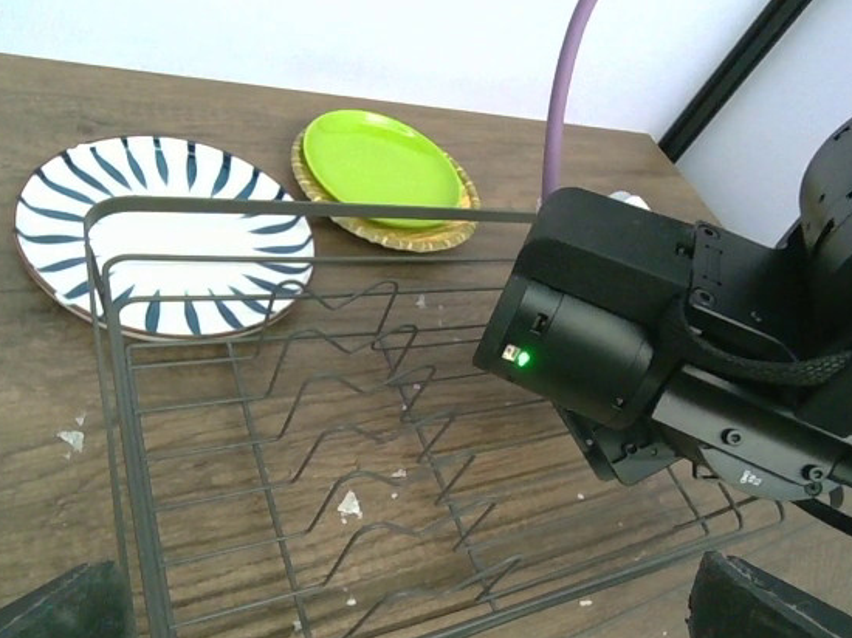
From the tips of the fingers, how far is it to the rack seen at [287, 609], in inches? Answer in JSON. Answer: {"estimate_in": 10.2}
